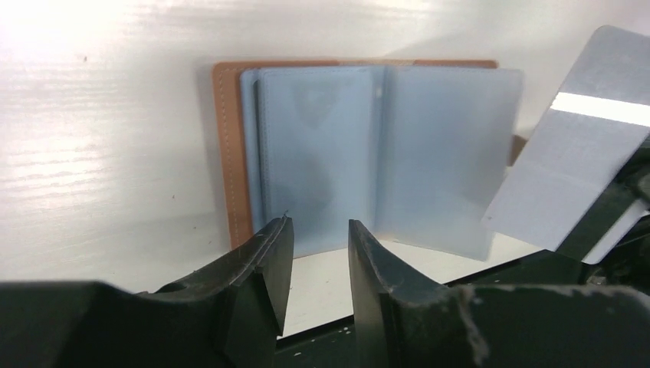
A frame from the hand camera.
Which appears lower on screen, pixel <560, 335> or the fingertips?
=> pixel <560, 335>
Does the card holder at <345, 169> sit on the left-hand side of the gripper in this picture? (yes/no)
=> no
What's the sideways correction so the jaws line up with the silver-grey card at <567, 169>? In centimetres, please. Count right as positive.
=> 9.9
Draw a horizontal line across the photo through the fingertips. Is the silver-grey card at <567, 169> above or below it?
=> above
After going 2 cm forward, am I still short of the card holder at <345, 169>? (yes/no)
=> yes
